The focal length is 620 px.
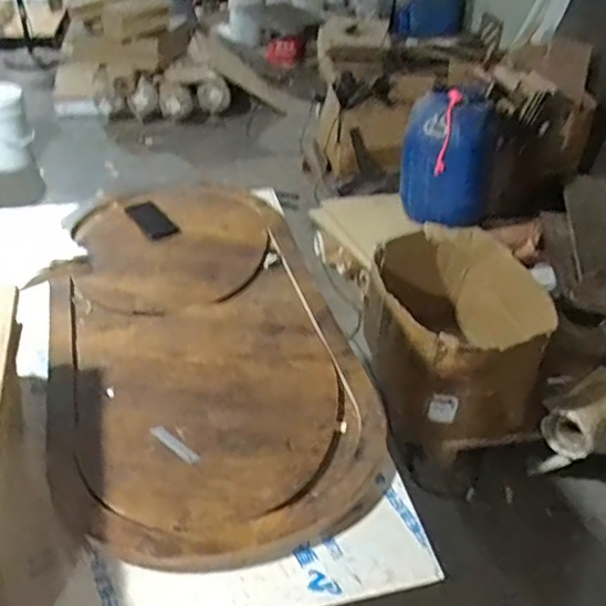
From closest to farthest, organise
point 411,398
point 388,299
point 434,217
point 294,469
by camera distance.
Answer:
point 294,469 < point 388,299 < point 411,398 < point 434,217

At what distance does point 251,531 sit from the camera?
893 millimetres

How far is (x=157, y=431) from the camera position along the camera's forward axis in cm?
101.1

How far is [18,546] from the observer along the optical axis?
87.1cm

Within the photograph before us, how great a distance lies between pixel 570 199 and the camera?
2.568 meters

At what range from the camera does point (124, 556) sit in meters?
0.863

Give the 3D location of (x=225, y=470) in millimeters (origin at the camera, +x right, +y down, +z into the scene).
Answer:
(-120, 258, 954)

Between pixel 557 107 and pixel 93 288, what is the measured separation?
1900 mm

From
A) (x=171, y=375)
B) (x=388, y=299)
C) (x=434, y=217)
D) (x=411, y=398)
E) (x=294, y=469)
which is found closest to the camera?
(x=294, y=469)

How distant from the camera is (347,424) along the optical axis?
1.058 m

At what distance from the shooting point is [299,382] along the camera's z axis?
1130 millimetres

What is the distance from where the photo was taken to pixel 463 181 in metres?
2.389

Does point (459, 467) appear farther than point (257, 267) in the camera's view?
Yes

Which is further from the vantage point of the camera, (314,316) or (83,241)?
(83,241)

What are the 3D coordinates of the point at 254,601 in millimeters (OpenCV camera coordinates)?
(-65, 403, 838)

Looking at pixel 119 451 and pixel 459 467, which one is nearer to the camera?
pixel 119 451

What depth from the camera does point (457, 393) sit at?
74.21 inches

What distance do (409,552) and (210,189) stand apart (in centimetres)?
103.9

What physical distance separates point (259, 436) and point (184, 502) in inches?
6.48

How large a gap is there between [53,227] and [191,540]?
891mm

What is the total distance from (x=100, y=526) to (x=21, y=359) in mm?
418

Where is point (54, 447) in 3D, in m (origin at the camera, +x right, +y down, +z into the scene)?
(-0.402, 0.234, 1.005)

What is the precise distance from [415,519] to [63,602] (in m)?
0.505
